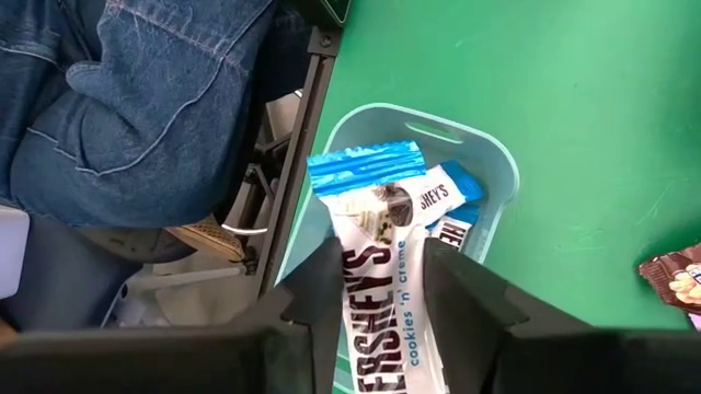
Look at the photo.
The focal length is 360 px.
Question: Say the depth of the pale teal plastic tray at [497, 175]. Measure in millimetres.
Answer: Around 198 millimetres

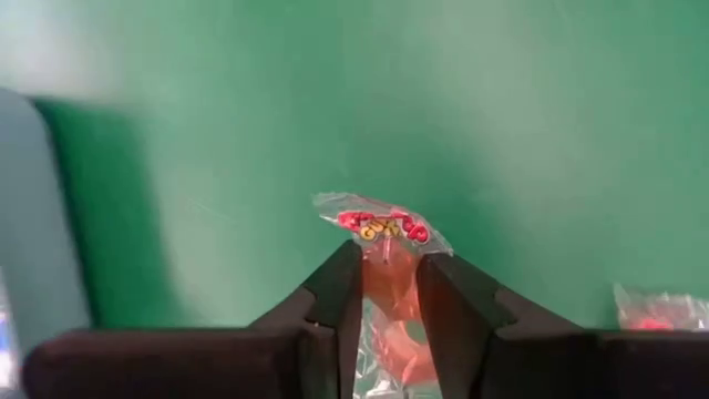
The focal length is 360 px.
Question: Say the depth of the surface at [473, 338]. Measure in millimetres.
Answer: Around 66 millimetres

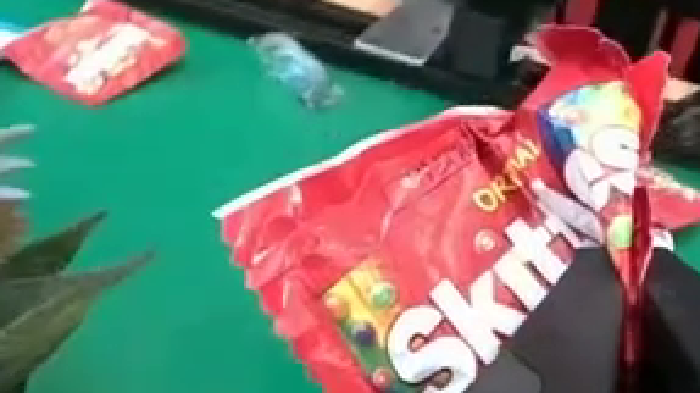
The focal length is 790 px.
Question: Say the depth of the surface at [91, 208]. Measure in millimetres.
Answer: Around 383 millimetres

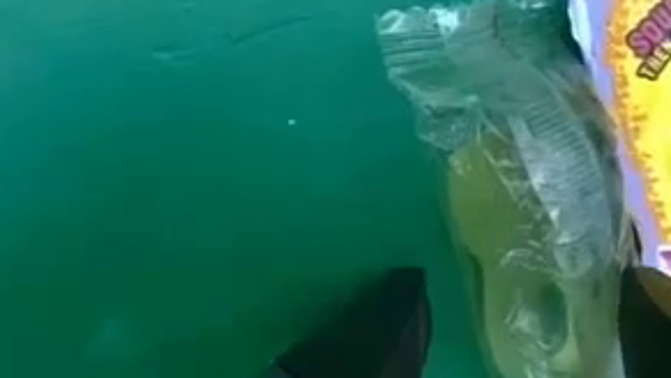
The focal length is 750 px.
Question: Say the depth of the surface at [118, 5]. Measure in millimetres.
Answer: Around 94 millimetres

